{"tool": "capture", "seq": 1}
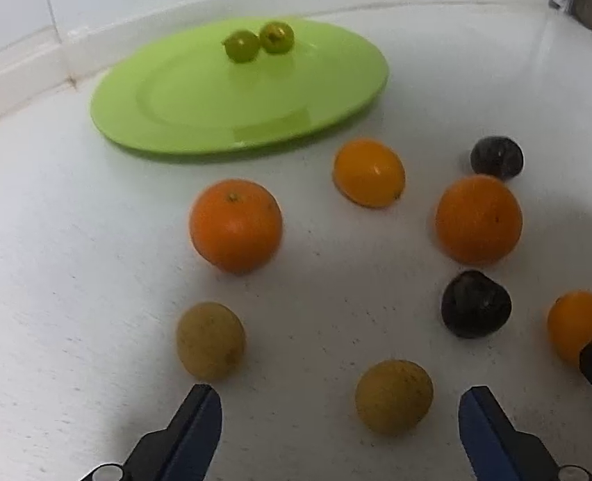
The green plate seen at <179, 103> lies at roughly 287mm from the camera.
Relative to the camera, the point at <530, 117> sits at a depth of 281mm.
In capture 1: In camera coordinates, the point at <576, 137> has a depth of 265mm.
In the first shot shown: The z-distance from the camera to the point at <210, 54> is 341mm.
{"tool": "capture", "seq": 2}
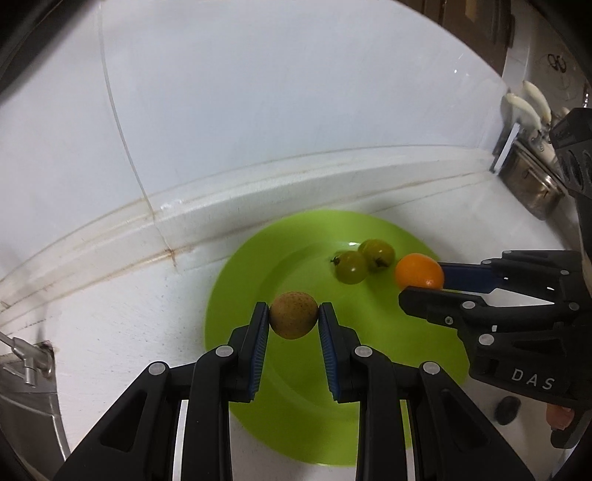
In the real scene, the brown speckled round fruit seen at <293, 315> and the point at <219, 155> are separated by 144mm, point to point.
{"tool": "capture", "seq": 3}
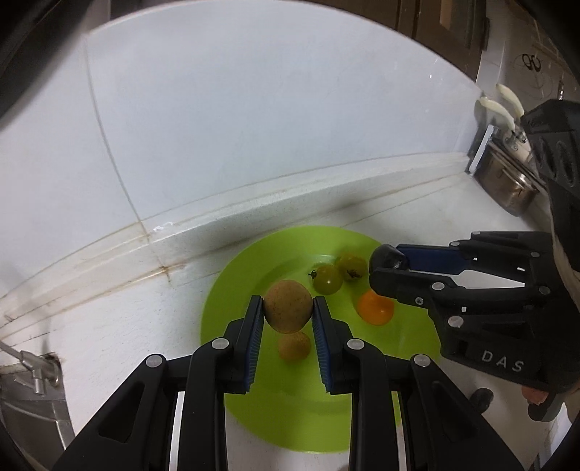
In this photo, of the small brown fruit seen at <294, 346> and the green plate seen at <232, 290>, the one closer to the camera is the small brown fruit.
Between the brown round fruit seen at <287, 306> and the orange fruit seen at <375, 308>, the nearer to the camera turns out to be the brown round fruit.
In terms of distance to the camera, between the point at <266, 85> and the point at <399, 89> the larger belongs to the point at <399, 89>.
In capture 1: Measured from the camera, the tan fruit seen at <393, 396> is 126mm away.
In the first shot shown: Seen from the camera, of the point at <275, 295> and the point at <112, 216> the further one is the point at <112, 216>.
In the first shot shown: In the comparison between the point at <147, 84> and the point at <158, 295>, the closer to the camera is the point at <158, 295>.
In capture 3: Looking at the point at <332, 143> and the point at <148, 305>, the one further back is the point at <332, 143>.
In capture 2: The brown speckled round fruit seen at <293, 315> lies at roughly 102mm from the camera.
